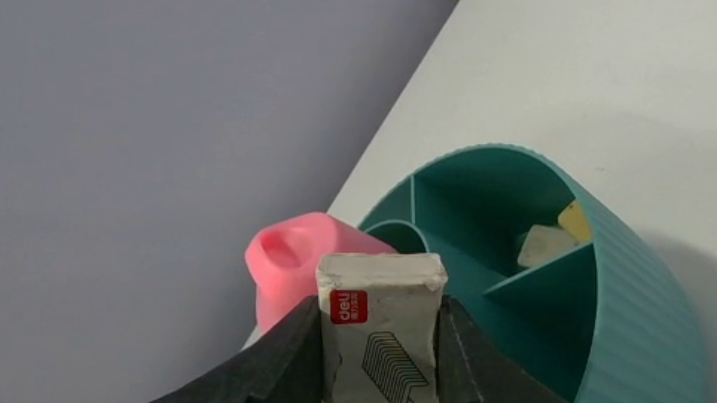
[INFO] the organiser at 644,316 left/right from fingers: right by 78 mm
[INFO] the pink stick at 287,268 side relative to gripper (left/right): left
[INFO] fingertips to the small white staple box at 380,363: 19 mm
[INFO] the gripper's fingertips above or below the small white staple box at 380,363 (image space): above
